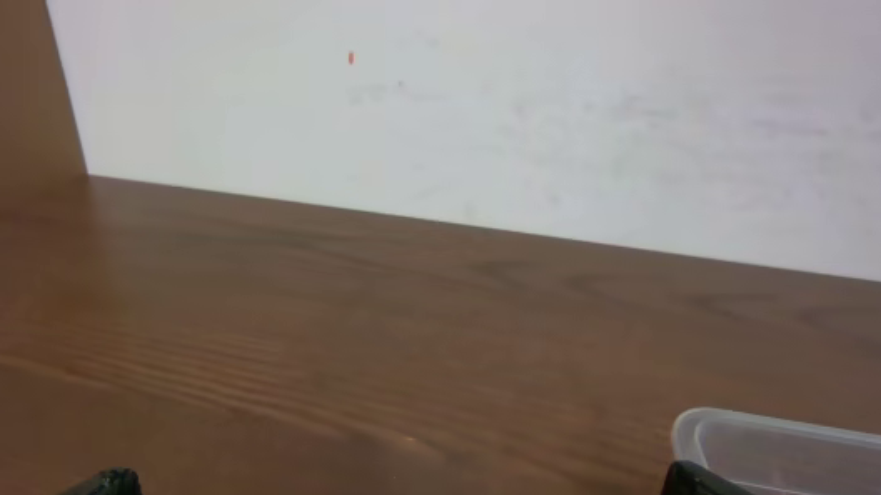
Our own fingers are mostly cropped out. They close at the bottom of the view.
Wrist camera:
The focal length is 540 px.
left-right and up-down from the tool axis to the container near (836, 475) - 6.8 inches right, then 3.1 inches down
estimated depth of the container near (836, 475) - 8.2 inches
